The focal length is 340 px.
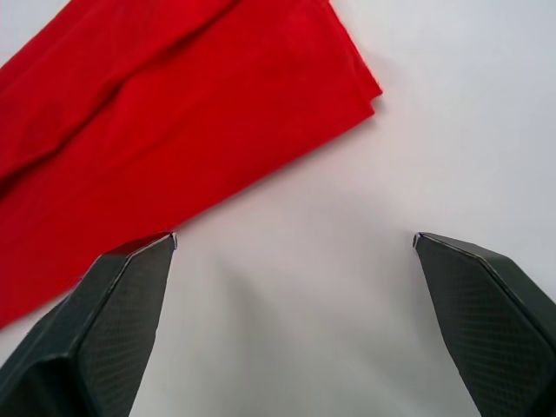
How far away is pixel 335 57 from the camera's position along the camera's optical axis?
0.127 metres

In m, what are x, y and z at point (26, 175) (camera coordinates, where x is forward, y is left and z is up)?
(0.214, 0.161, 0.020)

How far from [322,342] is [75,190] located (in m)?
0.157

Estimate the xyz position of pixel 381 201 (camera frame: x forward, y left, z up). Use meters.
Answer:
(0.115, -0.035, 0.002)

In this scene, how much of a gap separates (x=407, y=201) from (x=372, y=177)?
0.57 inches

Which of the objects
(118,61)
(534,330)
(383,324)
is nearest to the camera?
(534,330)

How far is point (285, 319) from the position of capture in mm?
125

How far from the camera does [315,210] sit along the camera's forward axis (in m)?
0.126

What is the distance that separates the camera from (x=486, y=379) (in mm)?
68

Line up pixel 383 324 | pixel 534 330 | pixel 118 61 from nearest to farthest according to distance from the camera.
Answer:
1. pixel 534 330
2. pixel 383 324
3. pixel 118 61

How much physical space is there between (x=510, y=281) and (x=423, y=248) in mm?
34

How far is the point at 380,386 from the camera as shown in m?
0.102

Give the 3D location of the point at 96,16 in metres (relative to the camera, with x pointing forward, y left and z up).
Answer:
(0.199, 0.108, 0.112)

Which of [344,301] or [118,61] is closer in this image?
[344,301]

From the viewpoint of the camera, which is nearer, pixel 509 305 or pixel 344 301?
pixel 509 305

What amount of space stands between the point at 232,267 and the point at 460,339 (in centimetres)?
8.7

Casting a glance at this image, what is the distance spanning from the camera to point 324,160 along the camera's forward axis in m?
0.127

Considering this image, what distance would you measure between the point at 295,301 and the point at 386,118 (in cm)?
7.2

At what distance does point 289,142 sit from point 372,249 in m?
0.052

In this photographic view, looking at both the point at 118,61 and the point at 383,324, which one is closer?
the point at 383,324

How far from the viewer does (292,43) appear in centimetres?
13.5

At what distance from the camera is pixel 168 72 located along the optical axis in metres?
0.169

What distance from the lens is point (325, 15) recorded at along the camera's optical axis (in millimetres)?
130
